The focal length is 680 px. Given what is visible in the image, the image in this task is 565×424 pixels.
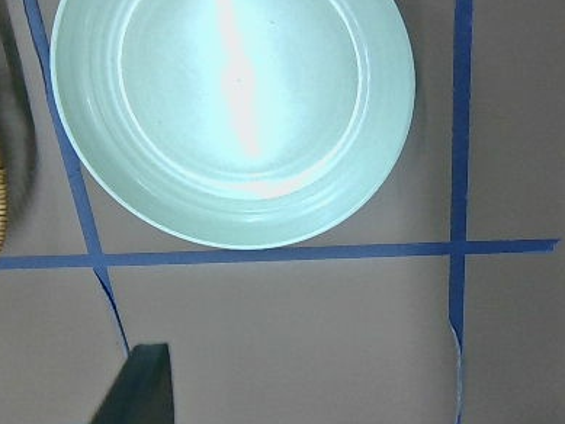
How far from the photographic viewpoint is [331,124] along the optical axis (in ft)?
1.267

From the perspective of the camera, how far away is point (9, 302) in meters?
0.488

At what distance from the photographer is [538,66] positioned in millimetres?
366

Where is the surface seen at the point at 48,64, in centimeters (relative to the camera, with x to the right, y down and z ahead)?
(-13.5, -8.5, 39.9)

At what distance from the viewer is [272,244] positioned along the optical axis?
0.408m

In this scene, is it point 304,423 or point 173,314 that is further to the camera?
point 304,423

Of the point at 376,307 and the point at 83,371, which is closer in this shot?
the point at 376,307

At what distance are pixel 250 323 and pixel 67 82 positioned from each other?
19.9cm

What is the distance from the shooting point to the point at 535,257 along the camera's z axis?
0.424 metres

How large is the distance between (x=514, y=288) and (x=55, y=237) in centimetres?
30.2

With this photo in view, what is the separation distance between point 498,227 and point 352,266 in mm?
96

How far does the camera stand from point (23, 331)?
0.499 metres

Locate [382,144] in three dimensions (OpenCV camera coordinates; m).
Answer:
(0.056, -0.038, 0.378)

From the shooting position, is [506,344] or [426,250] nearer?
[426,250]

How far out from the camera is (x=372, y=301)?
0.453m

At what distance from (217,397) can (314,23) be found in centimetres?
28.6

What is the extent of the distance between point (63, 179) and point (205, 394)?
190 mm

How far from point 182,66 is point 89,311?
197mm

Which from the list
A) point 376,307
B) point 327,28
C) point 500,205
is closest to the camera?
point 327,28

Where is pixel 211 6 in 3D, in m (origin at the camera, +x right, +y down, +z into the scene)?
(-0.038, -0.110, 0.364)

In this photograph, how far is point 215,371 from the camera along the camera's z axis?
0.496m

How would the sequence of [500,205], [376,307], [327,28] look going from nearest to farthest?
1. [327,28]
2. [500,205]
3. [376,307]

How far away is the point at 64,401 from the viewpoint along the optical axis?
528mm
